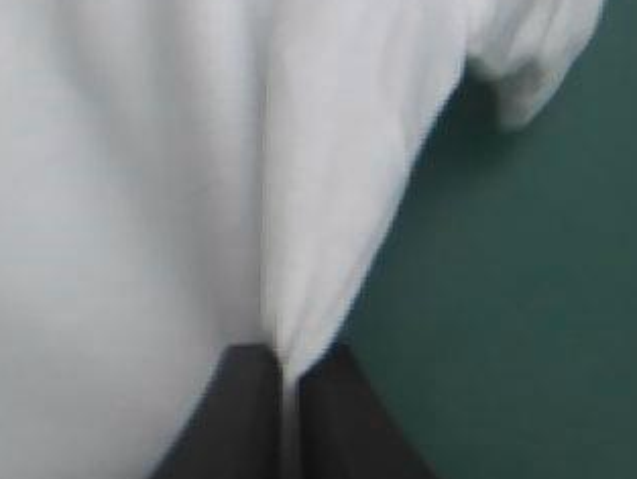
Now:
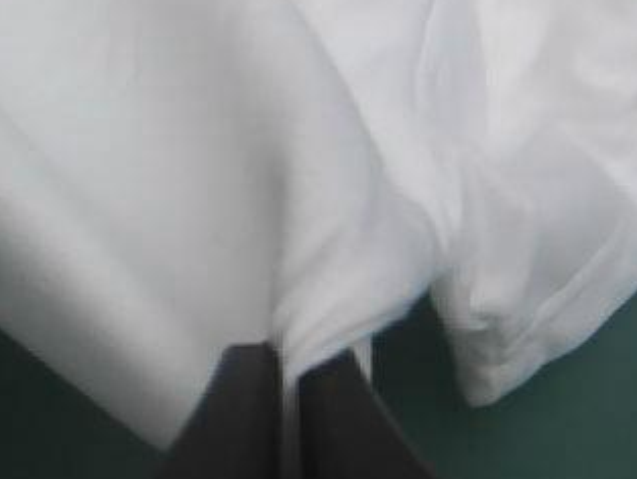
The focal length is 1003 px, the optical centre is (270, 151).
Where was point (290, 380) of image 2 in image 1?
on the gripper
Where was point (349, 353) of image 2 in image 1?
on the gripper
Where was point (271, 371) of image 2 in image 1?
on the gripper
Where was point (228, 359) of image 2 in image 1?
on the gripper
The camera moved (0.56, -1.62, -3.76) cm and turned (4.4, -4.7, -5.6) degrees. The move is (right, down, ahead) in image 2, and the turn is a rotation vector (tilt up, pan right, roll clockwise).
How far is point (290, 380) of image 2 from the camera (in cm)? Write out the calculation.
Same point in image 1: it moves with the camera, so can't triangulate
Depth by eye ≈ 10.8 cm
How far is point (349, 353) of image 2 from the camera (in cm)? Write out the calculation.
Same point in image 1: it moves with the camera, so can't triangulate
Depth by eye ≈ 11.4 cm
